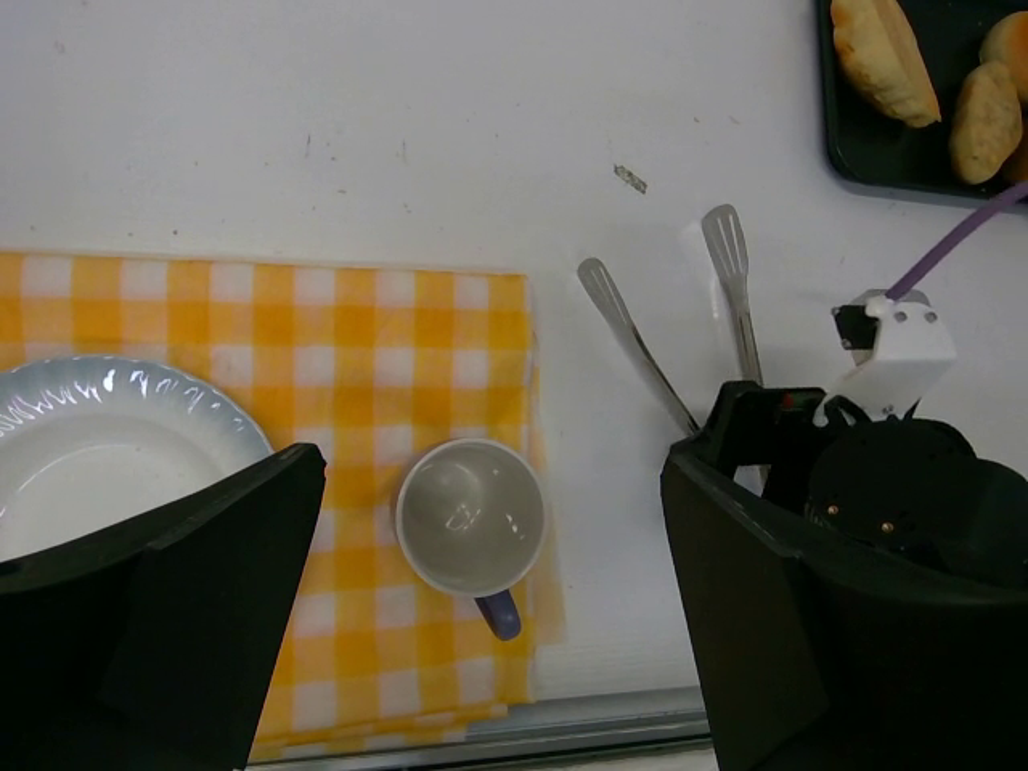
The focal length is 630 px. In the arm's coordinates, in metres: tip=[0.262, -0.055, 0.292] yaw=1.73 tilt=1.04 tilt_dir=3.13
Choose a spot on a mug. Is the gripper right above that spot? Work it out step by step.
Mug: pixel (473, 521)
Going straight down, the gripper lands at: (383, 469)
Offset right in the image ≈ 0.053 m
Offset up in the image ≈ -0.031 m
Image right, in the arm's axes = (cos(yaw), sin(yaw)) = (cos(1.73), sin(1.73)) = (-0.159, 0.987)
Image up, in the arm's axes = (-sin(yaw), cos(yaw)) = (-0.987, -0.159)
Move = offset right × image right + offset up × image up = 0.053 × (-0.159, 0.987) + (-0.031) × (-0.987, -0.159) = (0.022, 0.057) m
Target = tip + move = (0.262, -0.055) + (0.022, 0.057) = (0.284, 0.002) m
Distance to move = √(0.022² + 0.057²) = 0.061 m
Lined up (within 0.02 m)? 0.061 ≥ 0.02, so no
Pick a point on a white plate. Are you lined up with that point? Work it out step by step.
White plate: pixel (108, 437)
Going straight down, the gripper lands at: (383, 469)
Offset right in the image ≈ -0.157 m
Offset up in the image ≈ 0.015 m
Image right, in the arm's axes = (cos(yaw), sin(yaw)) = (cos(1.73), sin(1.73)) = (-0.159, 0.987)
Image up, in the arm's axes = (-sin(yaw), cos(yaw)) = (-0.987, -0.159)
Move = offset right × image right + offset up × image up = -0.157 × (-0.159, 0.987) + 0.015 × (-0.987, -0.159) = (0.010, -0.157) m
Target = tip + move = (0.262, -0.055) + (0.010, -0.157) = (0.272, -0.212) m
Distance to move = √(0.010² + (-0.157)²) = 0.157 m
Lined up (within 0.02 m)? 0.157 ≥ 0.02, so no
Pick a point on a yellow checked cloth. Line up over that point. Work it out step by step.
Yellow checked cloth: pixel (373, 365)
Going straight down, the gripper lands at: (383, 469)
Offset right in the image ≈ -0.010 m
Offset up in the image ≈ 0.066 m
Image right, in the arm's axes = (cos(yaw), sin(yaw)) = (cos(1.73), sin(1.73)) = (-0.159, 0.987)
Image up, in the arm's axes = (-sin(yaw), cos(yaw)) = (-0.987, -0.159)
Move = offset right × image right + offset up × image up = -0.010 × (-0.159, 0.987) + 0.066 × (-0.987, -0.159) = (-0.064, -0.020) m
Target = tip + move = (0.262, -0.055) + (-0.064, -0.020) = (0.198, -0.075) m
Distance to move = √((-0.064)² + (-0.020)²) = 0.067 m
Lined up already (within 0.02 m)? 0.067 ≥ 0.02, so no
